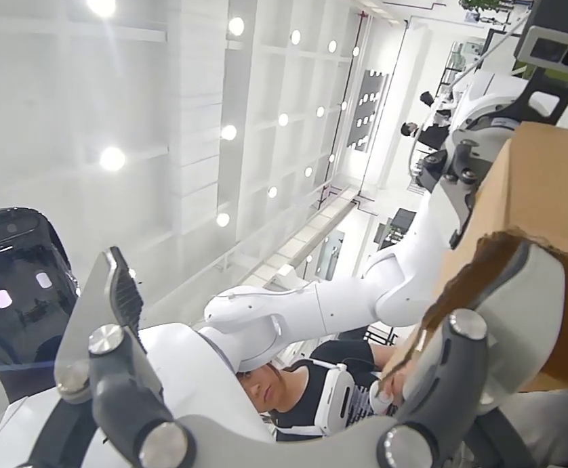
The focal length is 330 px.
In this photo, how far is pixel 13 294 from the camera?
1.399 feet

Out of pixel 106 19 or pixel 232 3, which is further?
pixel 232 3

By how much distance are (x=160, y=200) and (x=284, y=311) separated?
4.424 meters

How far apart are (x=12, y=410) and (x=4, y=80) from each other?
3899 millimetres

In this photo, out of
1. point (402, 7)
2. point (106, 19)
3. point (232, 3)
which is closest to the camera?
point (106, 19)

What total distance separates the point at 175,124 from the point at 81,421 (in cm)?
466.9

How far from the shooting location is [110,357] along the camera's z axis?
0.250ft

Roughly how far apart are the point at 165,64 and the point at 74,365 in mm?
4829

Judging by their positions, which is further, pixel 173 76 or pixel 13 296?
pixel 173 76

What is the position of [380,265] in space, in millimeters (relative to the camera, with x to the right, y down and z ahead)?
(150, 49, 503)

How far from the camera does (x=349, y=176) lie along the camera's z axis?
7014mm

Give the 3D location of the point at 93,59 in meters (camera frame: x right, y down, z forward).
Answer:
(-2.116, -1.922, 3.523)

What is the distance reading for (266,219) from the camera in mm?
6208

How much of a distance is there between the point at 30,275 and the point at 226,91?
4.880 meters

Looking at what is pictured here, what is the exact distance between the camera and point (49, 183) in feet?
11.601

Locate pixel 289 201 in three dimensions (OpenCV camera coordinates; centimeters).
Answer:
(7.8, -67.5, 661.9)

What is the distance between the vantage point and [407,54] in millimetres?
5745

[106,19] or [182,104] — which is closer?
[106,19]

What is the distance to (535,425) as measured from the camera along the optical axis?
59.3cm

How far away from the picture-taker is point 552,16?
0.154 metres

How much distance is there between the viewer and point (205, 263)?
5.391 metres

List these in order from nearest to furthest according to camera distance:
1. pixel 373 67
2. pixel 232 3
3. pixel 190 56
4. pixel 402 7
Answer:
pixel 190 56
pixel 232 3
pixel 402 7
pixel 373 67
